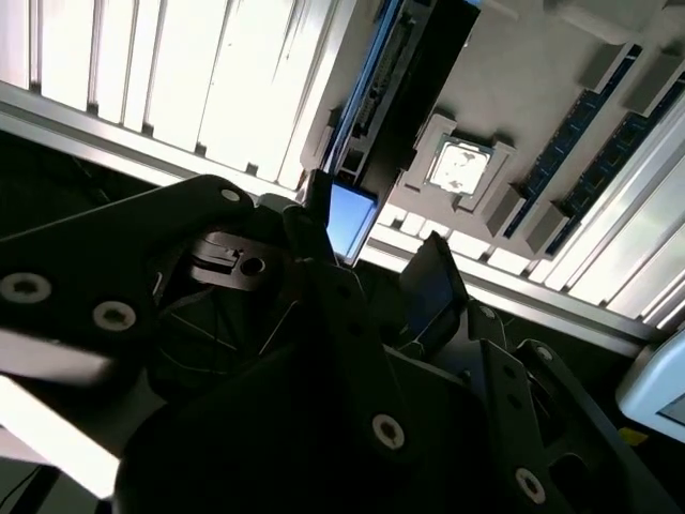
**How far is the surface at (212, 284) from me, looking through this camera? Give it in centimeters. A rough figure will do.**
10cm

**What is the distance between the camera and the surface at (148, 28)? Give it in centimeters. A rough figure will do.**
27cm

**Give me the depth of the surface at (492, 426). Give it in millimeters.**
76mm

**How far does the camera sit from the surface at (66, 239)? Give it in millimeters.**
72mm

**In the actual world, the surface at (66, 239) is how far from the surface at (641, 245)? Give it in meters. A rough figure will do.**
0.39m

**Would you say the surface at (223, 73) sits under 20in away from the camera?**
yes

